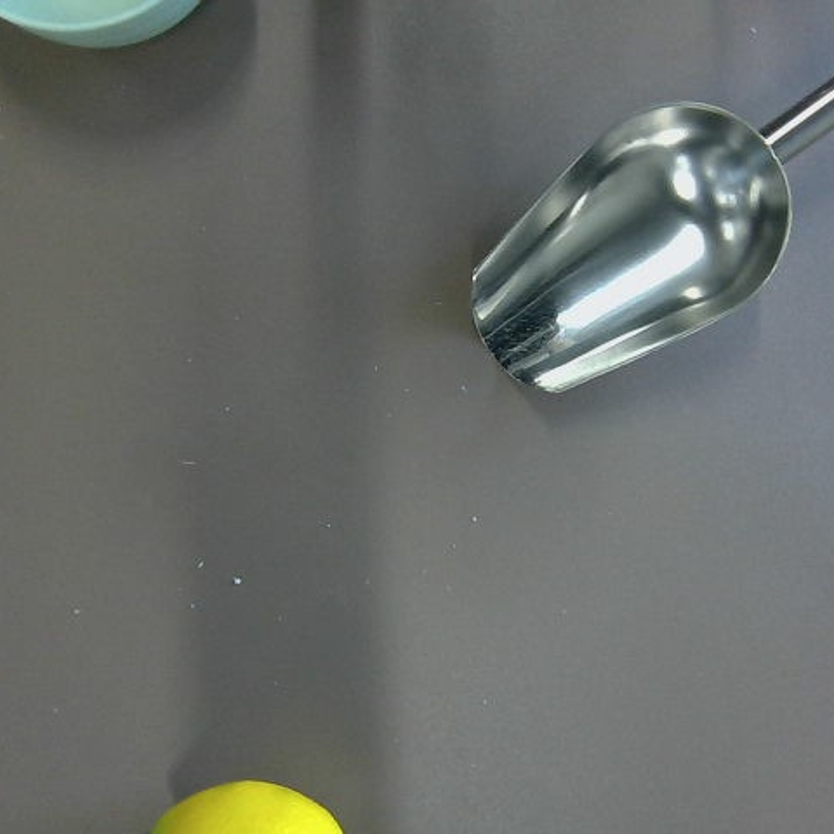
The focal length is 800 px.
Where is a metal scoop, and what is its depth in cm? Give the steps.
Location: (636, 244)
Edge pixels: (673, 105), (777, 261)
Apparent span = √((777 - 673)² + (261 - 105)²) = 187 px
Real span ≈ 8.1 cm
Distance from the camera = focal length · real span / apparent span = 800 · 8.1 / 187 = 34.7 cm
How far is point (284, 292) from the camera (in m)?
0.390
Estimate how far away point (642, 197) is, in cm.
35.6
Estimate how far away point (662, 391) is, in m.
0.384
